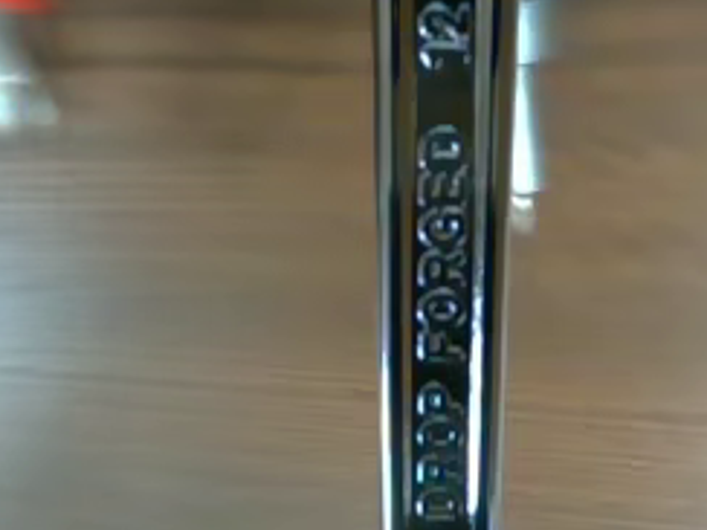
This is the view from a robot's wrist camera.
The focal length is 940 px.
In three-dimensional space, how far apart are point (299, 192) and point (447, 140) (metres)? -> My estimate is 0.118 metres.
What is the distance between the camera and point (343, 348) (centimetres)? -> 20.3 centimetres, roughly.
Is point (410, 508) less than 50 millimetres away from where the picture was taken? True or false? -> false
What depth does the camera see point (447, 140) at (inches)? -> It's about 2.9 inches away.
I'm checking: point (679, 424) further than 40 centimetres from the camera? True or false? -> false
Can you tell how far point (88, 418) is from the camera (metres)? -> Point (88, 418) sits about 0.239 metres away.
